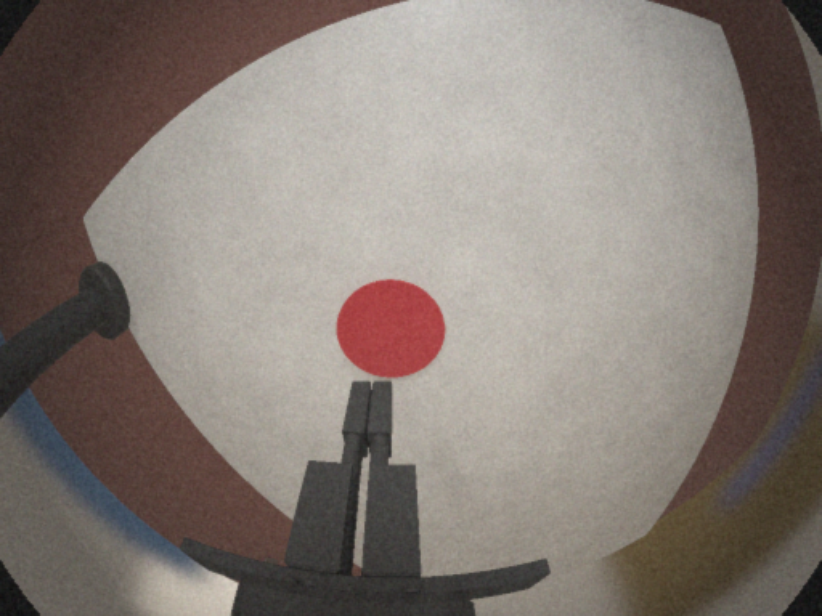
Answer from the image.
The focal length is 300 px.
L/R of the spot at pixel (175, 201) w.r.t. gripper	left
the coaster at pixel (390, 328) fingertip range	88 mm
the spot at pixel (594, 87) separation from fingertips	282 mm
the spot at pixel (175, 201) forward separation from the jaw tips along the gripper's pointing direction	93 mm
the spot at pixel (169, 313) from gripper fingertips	235 mm
